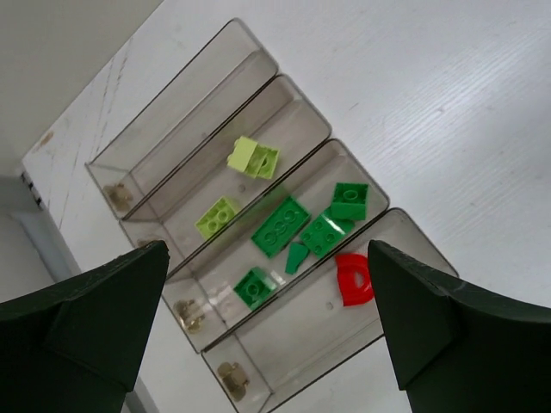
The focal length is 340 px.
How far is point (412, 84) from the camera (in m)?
0.328
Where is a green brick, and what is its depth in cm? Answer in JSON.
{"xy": [286, 221], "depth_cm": 35.0}
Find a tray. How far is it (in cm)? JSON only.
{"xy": [267, 344], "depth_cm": 36.3}
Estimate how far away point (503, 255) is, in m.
0.299
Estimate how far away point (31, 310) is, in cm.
7.6
